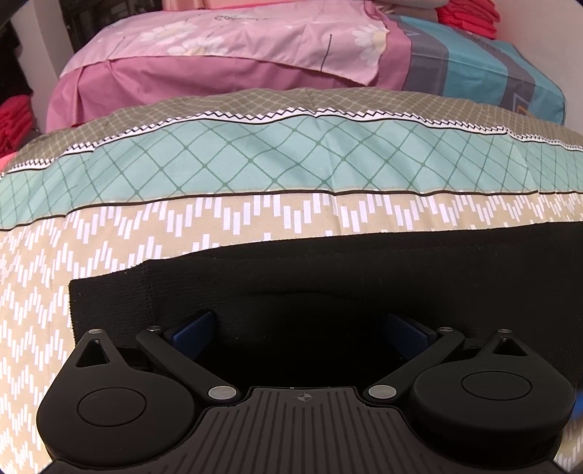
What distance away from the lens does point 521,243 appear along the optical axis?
170 mm

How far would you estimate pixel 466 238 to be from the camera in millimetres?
174

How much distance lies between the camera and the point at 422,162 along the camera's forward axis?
20.8 cm

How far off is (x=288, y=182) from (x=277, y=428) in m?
0.17

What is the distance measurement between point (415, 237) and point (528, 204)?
0.15 m

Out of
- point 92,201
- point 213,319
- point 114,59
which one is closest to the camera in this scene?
point 213,319

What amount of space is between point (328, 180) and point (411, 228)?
0.230 ft

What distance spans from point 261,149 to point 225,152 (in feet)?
0.10

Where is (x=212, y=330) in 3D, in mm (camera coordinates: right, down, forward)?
(-44, 41, 125)

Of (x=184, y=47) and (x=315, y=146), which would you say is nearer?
(x=315, y=146)

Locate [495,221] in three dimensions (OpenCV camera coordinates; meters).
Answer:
(0.167, -0.022, 0.189)

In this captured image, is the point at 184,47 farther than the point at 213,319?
Yes

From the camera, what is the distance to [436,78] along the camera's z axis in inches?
22.95

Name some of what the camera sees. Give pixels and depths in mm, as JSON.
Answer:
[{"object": "bed", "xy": [109, 226], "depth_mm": 168}]

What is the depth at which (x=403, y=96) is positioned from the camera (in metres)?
0.26

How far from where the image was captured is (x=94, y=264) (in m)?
0.16

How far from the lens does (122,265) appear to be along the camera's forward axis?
0.516 feet

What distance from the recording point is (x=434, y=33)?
0.58m
